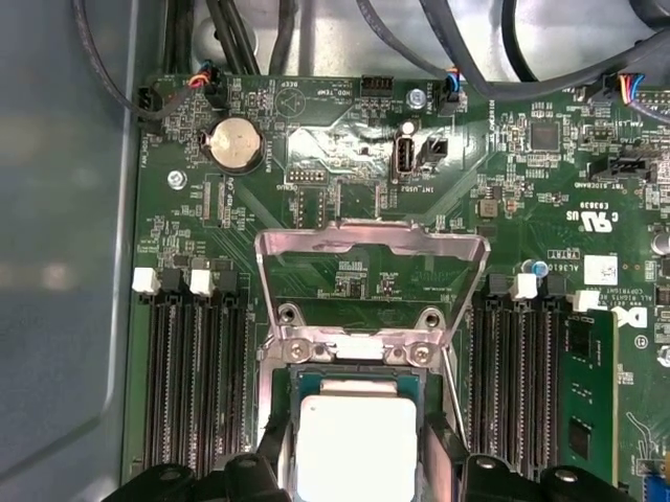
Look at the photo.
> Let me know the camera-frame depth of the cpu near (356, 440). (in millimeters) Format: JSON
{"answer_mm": 149}
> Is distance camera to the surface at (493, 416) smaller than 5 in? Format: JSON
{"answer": false}
